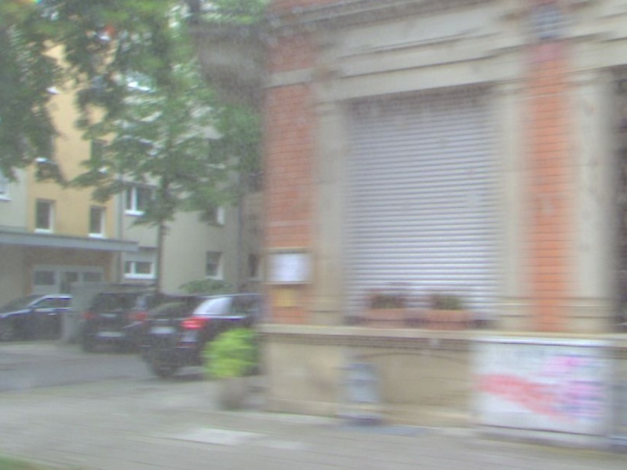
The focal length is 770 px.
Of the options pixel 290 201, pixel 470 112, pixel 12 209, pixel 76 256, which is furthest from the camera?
pixel 76 256

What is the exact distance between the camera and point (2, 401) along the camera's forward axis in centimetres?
1059

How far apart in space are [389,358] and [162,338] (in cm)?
660

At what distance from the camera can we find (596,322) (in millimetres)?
6770

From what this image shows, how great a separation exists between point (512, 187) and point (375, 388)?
8.17 ft

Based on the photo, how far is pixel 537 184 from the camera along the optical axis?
7.24 m

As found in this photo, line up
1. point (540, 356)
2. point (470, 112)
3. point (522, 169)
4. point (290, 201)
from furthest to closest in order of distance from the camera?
point (290, 201)
point (470, 112)
point (522, 169)
point (540, 356)

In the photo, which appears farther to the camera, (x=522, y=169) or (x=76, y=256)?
(x=76, y=256)

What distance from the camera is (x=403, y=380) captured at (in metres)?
7.92

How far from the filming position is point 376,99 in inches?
333

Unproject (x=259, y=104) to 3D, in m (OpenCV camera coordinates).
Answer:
(-0.72, -1.75, 11.04)

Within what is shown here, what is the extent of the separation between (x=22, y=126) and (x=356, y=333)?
15434 mm

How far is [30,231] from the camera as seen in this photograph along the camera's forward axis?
2995 centimetres

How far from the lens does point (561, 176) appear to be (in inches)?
281

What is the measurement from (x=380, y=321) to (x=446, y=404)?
1.09m

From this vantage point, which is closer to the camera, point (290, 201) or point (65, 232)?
point (290, 201)

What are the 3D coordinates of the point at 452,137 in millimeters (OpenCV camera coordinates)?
(1469, -983, 8035)

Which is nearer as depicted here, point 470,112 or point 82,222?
point 470,112

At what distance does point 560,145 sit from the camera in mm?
7148

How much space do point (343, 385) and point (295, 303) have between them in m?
1.09

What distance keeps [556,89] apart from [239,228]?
3527 centimetres

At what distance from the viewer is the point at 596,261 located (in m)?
6.85

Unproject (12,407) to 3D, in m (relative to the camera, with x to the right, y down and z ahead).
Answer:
(-3.61, 2.02, 9.82)
